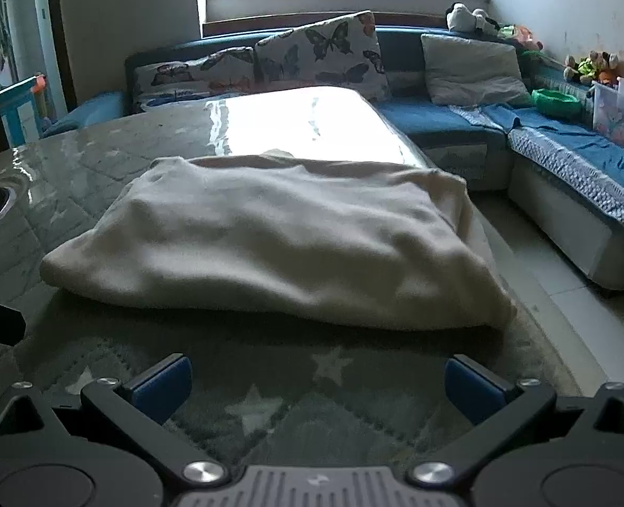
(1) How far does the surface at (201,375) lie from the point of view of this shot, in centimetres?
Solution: 18.2 cm.
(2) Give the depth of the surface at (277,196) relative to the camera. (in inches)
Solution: 10.3 in.
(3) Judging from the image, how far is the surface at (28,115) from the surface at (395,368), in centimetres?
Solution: 375.0 cm.
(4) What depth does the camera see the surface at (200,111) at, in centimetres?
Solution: 57.4 cm.
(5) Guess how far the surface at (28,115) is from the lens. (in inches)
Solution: 103.2 in.
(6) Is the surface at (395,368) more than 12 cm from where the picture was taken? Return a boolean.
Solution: True
